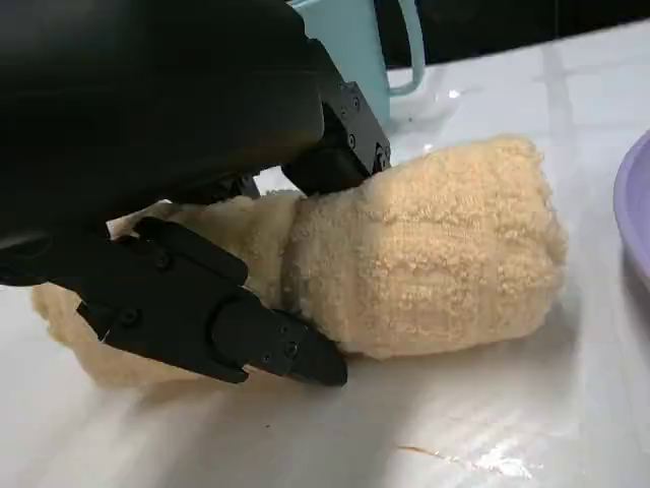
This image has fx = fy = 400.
[request] Which of point (341, 19) or point (616, 40) is the shorter distance from the camera?
[reply] Point (341, 19), it seems.
[request] For this photo, is point (122, 123) or point (418, 178) closer to the camera?
[reply] Point (122, 123) is closer to the camera.
[request] Camera distance of point (279, 398) in mm? No need to be exact.
[reply] 142 mm, roughly.
[request] How far away does point (626, 75) sit from the point where this was shot in mm? No need to be exact.
[reply] 251 mm from the camera.
[request] Depth to point (149, 458), please. [mm] No need to be exact.
[reply] That's 140 mm.
